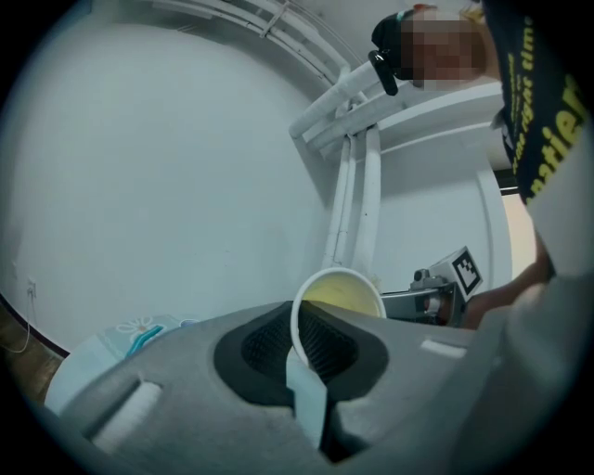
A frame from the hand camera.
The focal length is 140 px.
Point (177,318) is how far from the camera? (in centimetres)
About 51.5 centimetres.
Tell me how far it is between point (219,166) and point (372,302). (in centimetres)
About 88.0 centimetres.
Quick one: how much further out is point (322,136) than point (404,173)? (in centimetres)
About 24.1 centimetres.
Would you say point (372,302) is behind point (218,182), depth-wise, from the camera's view?
No.
depth from camera for point (219,166)
(in centimetres)
About 68.3 centimetres.
How far is point (392,295) from where the picture was taken? (in centimetres)
About 13.4 centimetres.
From point (218,182), how far is point (392,295)? (in centimetres)
About 84.5 centimetres.
